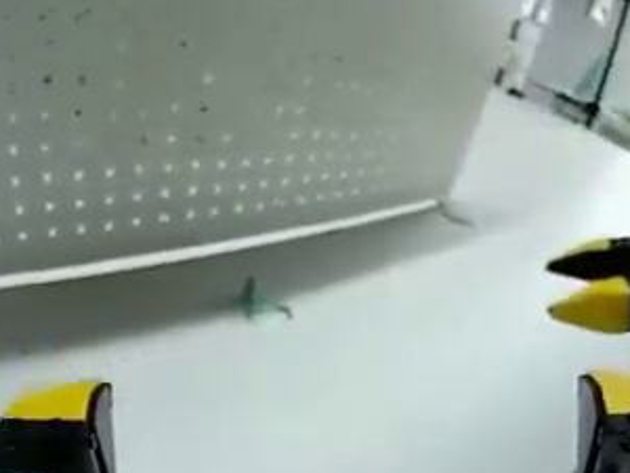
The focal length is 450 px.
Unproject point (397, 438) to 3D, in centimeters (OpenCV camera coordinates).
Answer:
(5.9, 15.2, 30.7)

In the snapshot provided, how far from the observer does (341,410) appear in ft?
1.05

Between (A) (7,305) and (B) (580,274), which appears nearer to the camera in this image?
(B) (580,274)

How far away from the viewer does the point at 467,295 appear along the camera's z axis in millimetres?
479

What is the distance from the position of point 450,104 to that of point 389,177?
0.413ft

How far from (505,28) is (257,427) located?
1.824 ft

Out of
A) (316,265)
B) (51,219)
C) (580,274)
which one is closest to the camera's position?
(580,274)

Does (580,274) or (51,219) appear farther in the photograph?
(51,219)

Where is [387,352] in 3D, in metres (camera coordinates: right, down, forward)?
(0.062, 0.103, 0.383)

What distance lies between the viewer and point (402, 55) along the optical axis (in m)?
0.44

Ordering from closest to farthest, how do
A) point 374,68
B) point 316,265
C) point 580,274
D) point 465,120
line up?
point 580,274
point 374,68
point 316,265
point 465,120

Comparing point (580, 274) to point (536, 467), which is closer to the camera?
point (580, 274)

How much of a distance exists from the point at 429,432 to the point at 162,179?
0.972 feet

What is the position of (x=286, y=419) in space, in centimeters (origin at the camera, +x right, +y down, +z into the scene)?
(-2.2, 13.3, 30.5)

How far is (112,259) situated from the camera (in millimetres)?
376

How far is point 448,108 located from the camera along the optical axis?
0.54 meters

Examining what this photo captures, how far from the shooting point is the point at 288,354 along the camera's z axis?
0.36 m

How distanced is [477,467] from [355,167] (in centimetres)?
33.8

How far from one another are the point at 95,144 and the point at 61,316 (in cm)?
14.2

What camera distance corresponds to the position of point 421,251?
0.54 metres

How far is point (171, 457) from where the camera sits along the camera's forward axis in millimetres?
255

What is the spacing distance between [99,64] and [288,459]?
0.980 ft

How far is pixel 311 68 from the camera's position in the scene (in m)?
0.38
